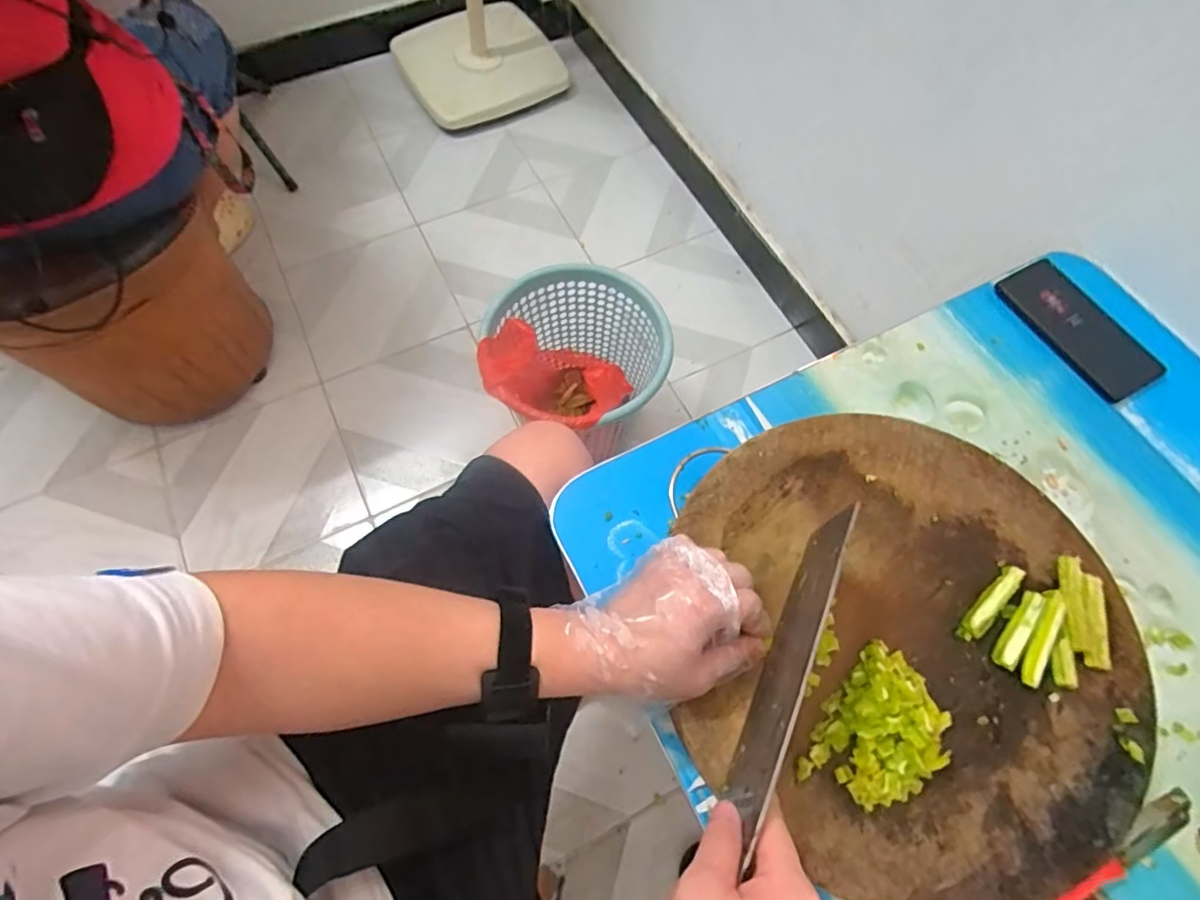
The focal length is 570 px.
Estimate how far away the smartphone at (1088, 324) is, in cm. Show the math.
Edges: (1016, 272), (1141, 388)
Actual size across the view ≈ 17.3 cm
Apparent size = √((1141 - 1016)² + (388 - 272)²) = 171 px
Depth = focal length · actual size / apparent size = 570 · 17.3 / 171 = 57.7 cm
